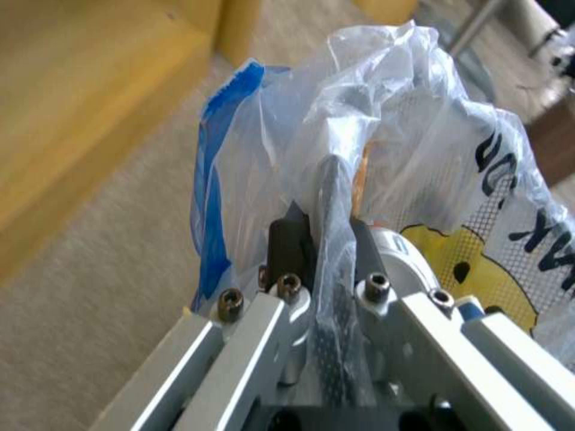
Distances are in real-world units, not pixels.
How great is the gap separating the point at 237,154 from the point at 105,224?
0.410m

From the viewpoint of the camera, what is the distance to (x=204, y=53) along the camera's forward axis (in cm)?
63.2

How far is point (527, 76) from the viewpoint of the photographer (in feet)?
5.973

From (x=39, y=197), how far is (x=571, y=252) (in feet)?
1.781

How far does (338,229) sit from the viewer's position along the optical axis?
0.117 meters

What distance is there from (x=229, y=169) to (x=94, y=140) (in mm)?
338

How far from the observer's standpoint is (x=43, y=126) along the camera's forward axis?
38.9 centimetres

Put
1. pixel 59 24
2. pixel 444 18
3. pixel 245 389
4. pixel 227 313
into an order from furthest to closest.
pixel 444 18
pixel 59 24
pixel 227 313
pixel 245 389

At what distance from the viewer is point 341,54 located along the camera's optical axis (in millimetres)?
174

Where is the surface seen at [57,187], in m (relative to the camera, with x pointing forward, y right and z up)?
(0.387, -0.306, 0.030)

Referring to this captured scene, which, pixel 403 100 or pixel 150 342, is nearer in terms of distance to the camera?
pixel 403 100

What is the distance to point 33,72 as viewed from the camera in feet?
1.350

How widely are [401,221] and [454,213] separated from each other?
4.6 centimetres

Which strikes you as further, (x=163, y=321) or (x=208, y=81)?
(x=208, y=81)

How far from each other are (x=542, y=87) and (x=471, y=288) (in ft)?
7.503

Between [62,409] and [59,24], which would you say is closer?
[62,409]

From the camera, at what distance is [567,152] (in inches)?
42.87

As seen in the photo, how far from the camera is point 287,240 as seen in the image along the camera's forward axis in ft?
0.410

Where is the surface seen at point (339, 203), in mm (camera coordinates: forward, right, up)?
(121, 22, 4)

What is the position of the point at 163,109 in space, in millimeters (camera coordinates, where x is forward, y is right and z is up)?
(567, -239, 158)

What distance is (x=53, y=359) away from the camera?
39.6 cm

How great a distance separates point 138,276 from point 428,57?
468 mm

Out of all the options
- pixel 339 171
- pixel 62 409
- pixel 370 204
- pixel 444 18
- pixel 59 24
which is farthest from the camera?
pixel 444 18
